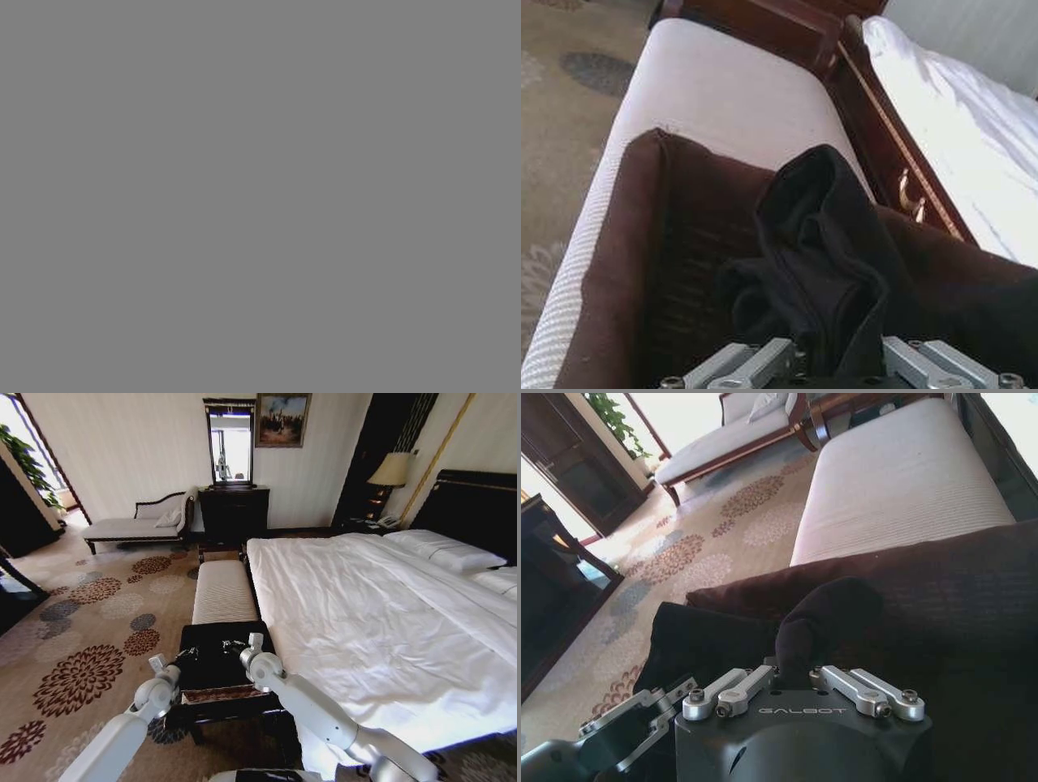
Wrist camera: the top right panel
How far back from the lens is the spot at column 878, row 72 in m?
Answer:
approx. 1.20 m
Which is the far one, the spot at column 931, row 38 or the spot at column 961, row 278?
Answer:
the spot at column 931, row 38
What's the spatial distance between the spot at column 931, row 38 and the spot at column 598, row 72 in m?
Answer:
approx. 2.39 m
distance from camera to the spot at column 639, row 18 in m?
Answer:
approx. 2.59 m
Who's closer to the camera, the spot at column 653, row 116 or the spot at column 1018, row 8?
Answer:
the spot at column 653, row 116
